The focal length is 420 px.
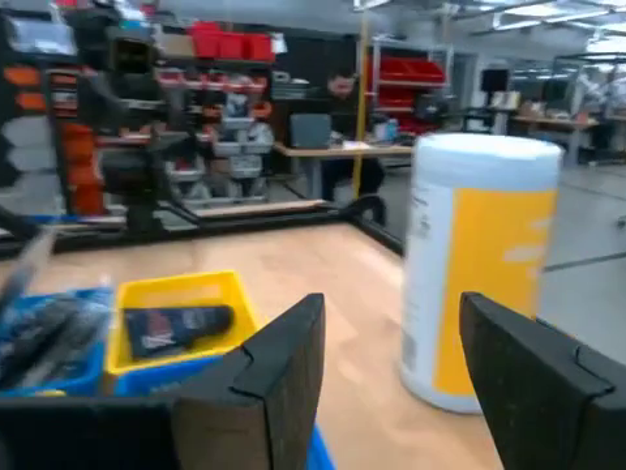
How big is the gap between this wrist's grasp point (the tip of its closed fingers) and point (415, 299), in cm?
23.3

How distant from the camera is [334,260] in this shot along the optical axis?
0.641 m

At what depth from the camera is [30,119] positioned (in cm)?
245.6

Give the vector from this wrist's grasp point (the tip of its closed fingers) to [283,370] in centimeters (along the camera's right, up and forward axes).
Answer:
(-2.5, -0.2, -4.1)

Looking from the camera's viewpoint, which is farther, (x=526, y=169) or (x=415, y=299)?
(x=415, y=299)

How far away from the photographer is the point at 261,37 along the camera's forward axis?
7.526 ft

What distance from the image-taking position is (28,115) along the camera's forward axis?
101.27 inches

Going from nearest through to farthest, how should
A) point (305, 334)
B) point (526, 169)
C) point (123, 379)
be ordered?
point (305, 334), point (526, 169), point (123, 379)

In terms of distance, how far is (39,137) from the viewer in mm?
2492

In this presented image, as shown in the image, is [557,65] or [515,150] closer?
[515,150]

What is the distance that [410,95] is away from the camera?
4901mm

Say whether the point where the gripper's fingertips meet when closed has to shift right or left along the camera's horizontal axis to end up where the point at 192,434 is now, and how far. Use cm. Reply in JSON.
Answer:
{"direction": "left", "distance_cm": 3.1}

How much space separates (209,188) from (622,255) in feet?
9.558

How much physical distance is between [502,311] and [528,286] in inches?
9.42

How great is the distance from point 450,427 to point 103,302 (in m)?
0.311

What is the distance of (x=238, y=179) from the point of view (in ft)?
7.888

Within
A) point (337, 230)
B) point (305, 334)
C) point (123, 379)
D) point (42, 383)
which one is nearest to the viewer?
point (305, 334)

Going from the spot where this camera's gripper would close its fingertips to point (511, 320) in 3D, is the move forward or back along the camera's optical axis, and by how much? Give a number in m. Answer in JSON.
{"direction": "back", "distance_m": 0.025}

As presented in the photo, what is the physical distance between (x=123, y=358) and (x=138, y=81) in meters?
0.365

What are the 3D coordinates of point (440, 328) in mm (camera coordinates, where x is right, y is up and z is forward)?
(97, -71, 313)

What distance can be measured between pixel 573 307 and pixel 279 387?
2571mm

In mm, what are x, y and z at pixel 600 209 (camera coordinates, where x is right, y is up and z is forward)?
(2947, 262, 4051)

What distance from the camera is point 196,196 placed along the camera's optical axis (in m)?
2.397

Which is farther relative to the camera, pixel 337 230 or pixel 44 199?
pixel 44 199

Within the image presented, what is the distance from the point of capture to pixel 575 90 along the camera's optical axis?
5.033 metres

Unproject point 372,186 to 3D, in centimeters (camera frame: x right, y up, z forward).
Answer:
(43.5, 35.5, 303.5)

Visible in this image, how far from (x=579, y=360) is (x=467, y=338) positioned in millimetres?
34
